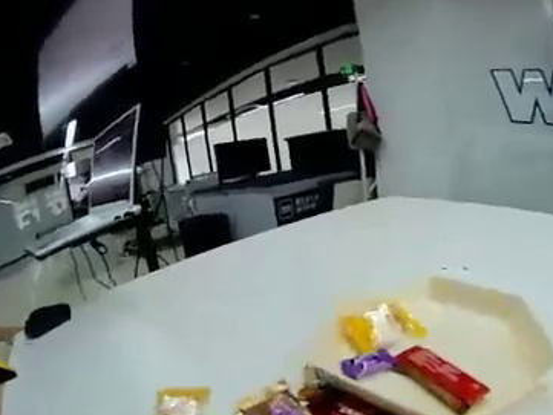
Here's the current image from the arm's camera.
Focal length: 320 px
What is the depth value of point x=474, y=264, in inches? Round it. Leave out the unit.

17

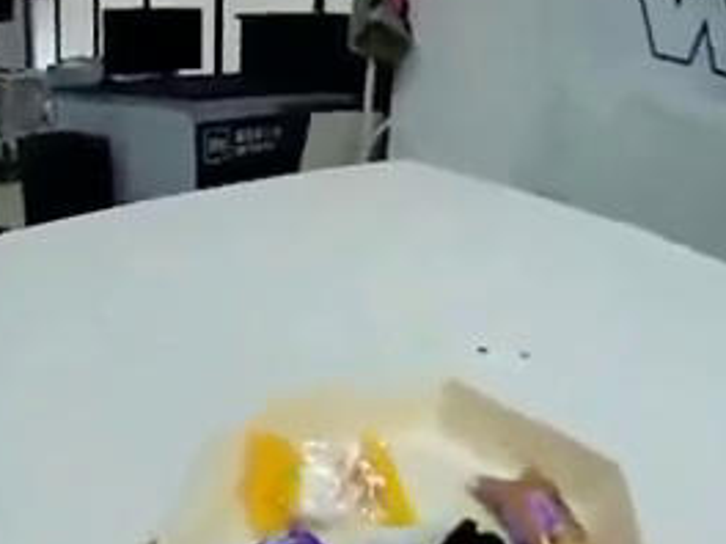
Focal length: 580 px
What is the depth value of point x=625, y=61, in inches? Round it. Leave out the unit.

83

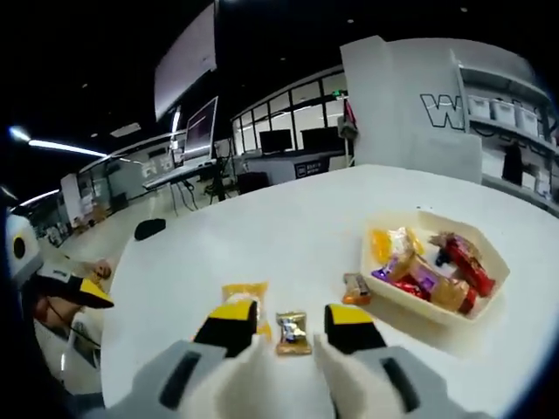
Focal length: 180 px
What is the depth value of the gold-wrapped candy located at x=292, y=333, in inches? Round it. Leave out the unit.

5

